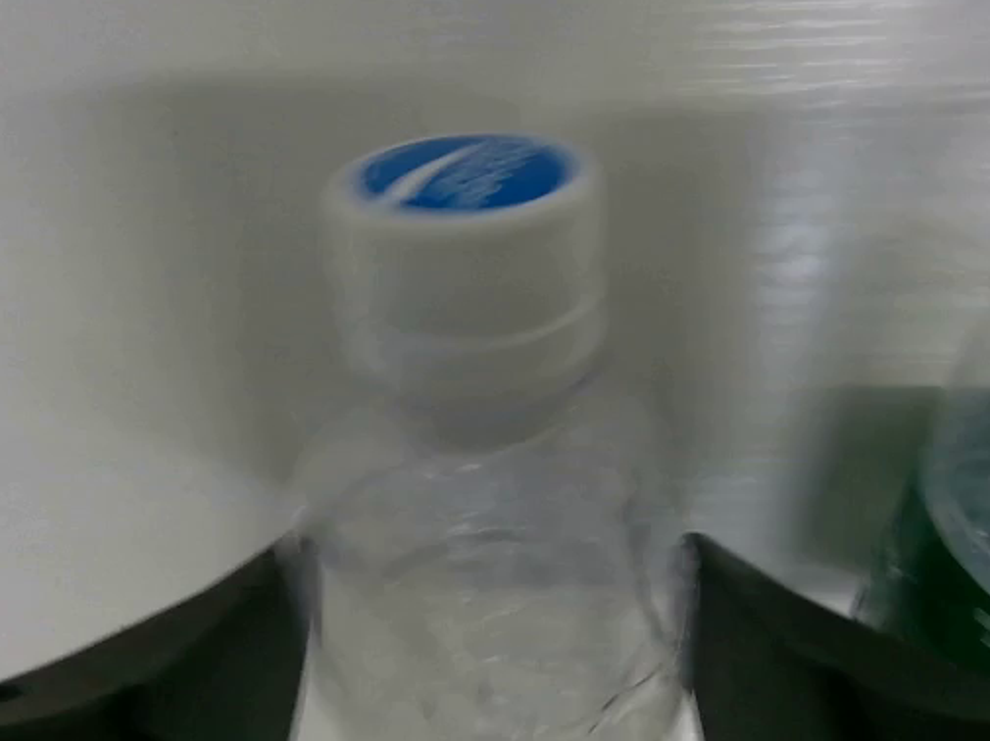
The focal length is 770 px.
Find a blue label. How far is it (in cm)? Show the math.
Pixel: (444, 173)
Endpoints: (359, 173), (571, 173)
Size in the image = 571 - 359 = 212 px
True size ≈ 3.1 cm
Distance from the camera = focal length × true size / size in the image = 770 × 3.1 / 212 = 11.3 cm
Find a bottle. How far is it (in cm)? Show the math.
Pixel: (491, 530)
Endpoints: (310, 539), (665, 503)
Size in the image = √((665 - 310)² + (539 - 503)²) = 357 px
True size ≈ 6.9 cm
Distance from the camera = focal length × true size / size in the image = 770 × 6.9 / 357 = 14.9 cm
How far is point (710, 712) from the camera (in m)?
0.124
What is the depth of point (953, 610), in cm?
10.5
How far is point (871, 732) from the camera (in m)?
0.070
